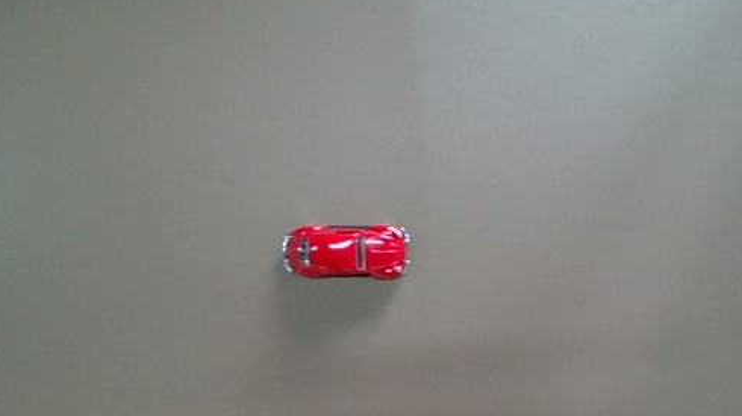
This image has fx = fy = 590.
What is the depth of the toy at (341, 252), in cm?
52.3
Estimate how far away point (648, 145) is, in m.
0.509
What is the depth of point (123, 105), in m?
0.534
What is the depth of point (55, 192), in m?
0.548
